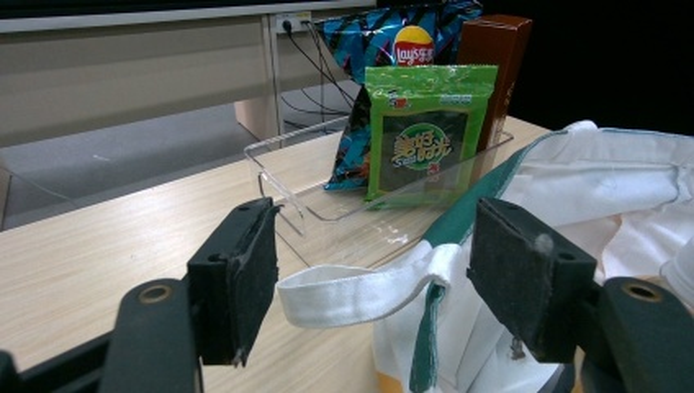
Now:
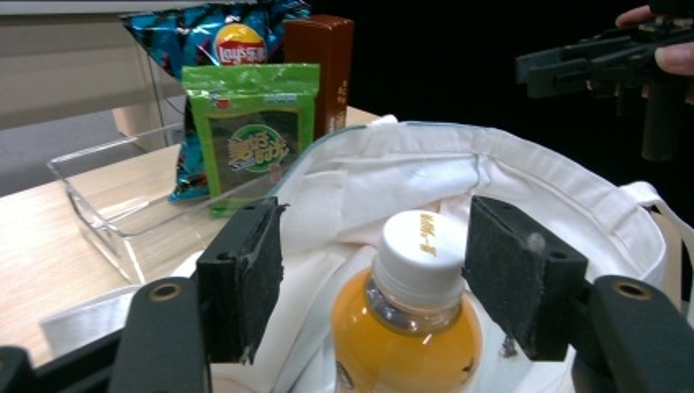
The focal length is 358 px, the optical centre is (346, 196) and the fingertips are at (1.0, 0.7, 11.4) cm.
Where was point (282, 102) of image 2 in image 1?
[456, 102]
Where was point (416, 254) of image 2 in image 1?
out of view
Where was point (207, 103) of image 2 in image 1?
[385, 102]
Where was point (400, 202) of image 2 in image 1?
[580, 211]
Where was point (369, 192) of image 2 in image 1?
[549, 199]
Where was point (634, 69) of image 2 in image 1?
out of view
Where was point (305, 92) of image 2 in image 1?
[480, 93]
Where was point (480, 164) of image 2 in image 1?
[680, 178]
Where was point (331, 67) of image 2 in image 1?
[508, 69]
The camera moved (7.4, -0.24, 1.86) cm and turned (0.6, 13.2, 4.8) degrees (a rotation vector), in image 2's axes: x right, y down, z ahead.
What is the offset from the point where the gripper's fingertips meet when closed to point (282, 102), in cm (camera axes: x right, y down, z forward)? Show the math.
Same point in image 1: (456, 102)
Lens distortion: small
Without the rotation = (456, 102) rotated by (-0.6, -13.2, -4.8) degrees = (363, 105)
Parallax in x = 363 - 282 = 81 px
Pixels from centre = 363 - 346 = 17 px
Depth = (focal length * move right - pixels from centre * move ahead) / parallax = (358 * 7.4 - 17 * 1.86) / 81 = (2649.2 - 31.62) / 81 = 2617.58 / 81 = 32.3 cm
Right of the camera = (x - centre x) * depth / focal length = (282 - 346) * 32.3 / 358 = -5.8 cm
Down from the camera = (y - centre y) * depth / focal length = (102 - 196) * 32.3 / 358 = -8.5 cm
Offset = (right, down, depth) - fingertips = (-5.8, -8.5, 32.3) - (1.0, 0.7, 11.4) = (-6.8, -9.2, 20.9) cm
If I closed now, would that point be between the fingertips? no
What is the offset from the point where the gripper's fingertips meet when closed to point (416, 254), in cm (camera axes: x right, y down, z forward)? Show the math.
Same point in image 1: out of view, so can't triangulate
Depth: about 11.5 cm
Right of the camera = (x - centre x) * depth / focal length = (416 - 346) * 11.5 / 358 = 2.2 cm
Down from the camera = (y - centre y) * depth / focal length = (254 - 196) * 11.5 / 358 = 1.9 cm
Offset = (right, down, depth) - fingertips = (2.2, 1.9, 11.5) - (1.0, 0.7, 11.4) = (1.2, 1.2, 0.1) cm
If I closed now, would that point be between the fingertips? maybe
